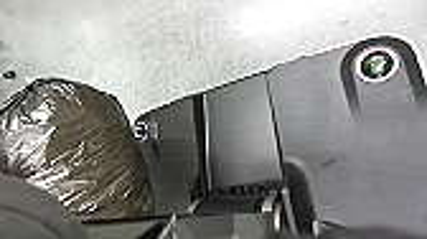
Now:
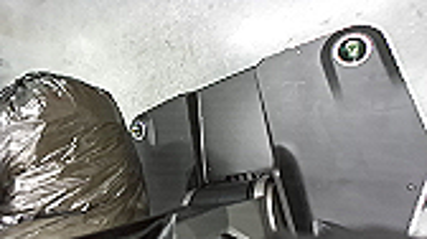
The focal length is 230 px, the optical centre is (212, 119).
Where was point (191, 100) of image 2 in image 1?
[197, 102]
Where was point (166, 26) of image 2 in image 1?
[173, 17]
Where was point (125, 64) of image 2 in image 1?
[129, 55]
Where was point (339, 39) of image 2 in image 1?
[362, 51]
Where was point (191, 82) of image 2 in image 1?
[197, 78]
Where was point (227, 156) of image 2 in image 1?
[233, 164]
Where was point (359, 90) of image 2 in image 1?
[380, 109]
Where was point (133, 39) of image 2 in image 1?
[138, 29]
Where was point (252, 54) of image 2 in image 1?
[263, 52]
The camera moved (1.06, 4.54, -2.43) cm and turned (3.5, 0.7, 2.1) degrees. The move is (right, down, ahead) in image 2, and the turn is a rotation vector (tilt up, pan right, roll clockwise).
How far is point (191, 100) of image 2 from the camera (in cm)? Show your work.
Same point in image 1: (197, 102)
Lens distortion: small
Corrected for the turn = (197, 102) rotated by (-3.5, -0.7, -2.1) degrees = (194, 117)
Disparity in y = 117 - 100 = 17 px
Pixels from centre = 117 - 119 = -2 px
Depth = (focal length · move down - pixels from centre · move ahead) / disparity = (230 · 4.54 - (-2) · (-2.43)) / 17 = (1044.2 - 4.86) / 17 = 1039.34 / 17 = 61.1 cm
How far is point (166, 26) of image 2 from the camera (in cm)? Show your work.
Same point in image 1: (173, 17)
Lens distortion: small
Corrected for the turn = (173, 17) rotated by (-3.5, -0.7, -2.1) degrees = (168, 35)
Disparity in y = 35 - 26 = 9 px, too small to triangulate
Depth ≈ 96.3 cm
